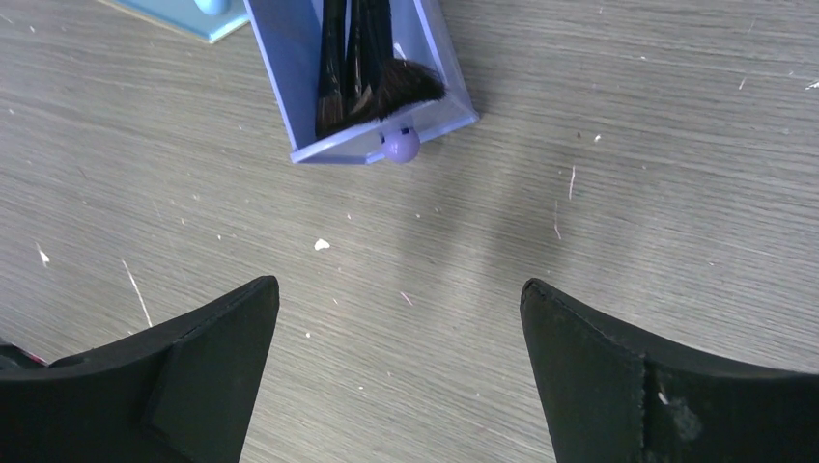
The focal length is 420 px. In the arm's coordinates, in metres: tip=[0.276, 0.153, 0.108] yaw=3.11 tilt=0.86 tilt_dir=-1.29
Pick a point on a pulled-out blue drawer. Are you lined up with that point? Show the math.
Pulled-out blue drawer: at (285, 19)
Where the gripper would land if it went straight down: (455, 256)
Gap right in the image ~ -0.072 m
Gap up in the image ~ 0.120 m
Image right, in the arm's axes = (cos(yaw), sin(yaw)) = (cos(3.11), sin(3.11)) = (-1.000, 0.032)
Image up, in the arm's axes = (-sin(yaw), cos(yaw)) = (-0.032, -1.000)
Move = gap right * image right + gap up * image up = -0.072 * (-1.000, 0.032) + 0.120 * (-0.032, -1.000) = (0.068, -0.122) m
Target = tip + move = (0.276, 0.153) + (0.068, -0.122) = (0.344, 0.031) m
Distance to move = sqrt(0.068**2 + (-0.122)**2) = 0.140 m
Lined up (within 0.02 m)? 0.140 >= 0.02, so no
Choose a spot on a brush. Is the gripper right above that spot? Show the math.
Brush: at (331, 113)
Where the gripper would land if it went straight down: (455, 256)
Gap right in the image ~ -0.049 m
Gap up in the image ~ 0.073 m
Image right, in the arm's axes = (cos(yaw), sin(yaw)) = (cos(3.11), sin(3.11)) = (-1.000, 0.032)
Image up, in the arm's axes = (-sin(yaw), cos(yaw)) = (-0.032, -1.000)
Move = gap right * image right + gap up * image up = -0.049 * (-1.000, 0.032) + 0.073 * (-0.032, -1.000) = (0.047, -0.075) m
Target = tip + move = (0.276, 0.153) + (0.047, -0.075) = (0.323, 0.078) m
Distance to move = sqrt(0.047**2 + (-0.075)**2) = 0.089 m
Lined up (within 0.02 m)? 0.089 >= 0.02, so no
